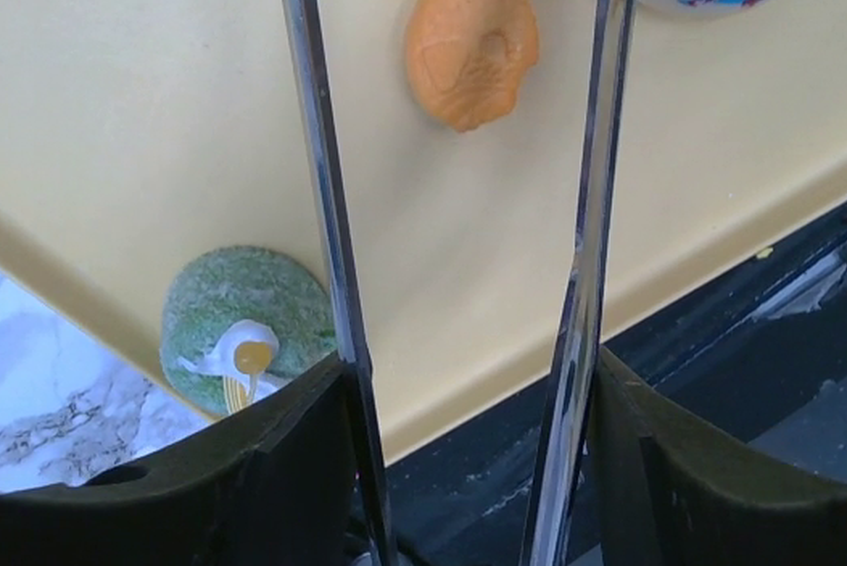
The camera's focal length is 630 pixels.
[request] Which way, left or right, should the yellow plastic tray @ column 145, row 141 be dragged across the image to reach the orange biscuit?
[reply] right
[request] In this photo, which way must the orange biscuit travel vertically to reach the yellow plastic tray @ column 145, row 141: up or down?
[reply] down
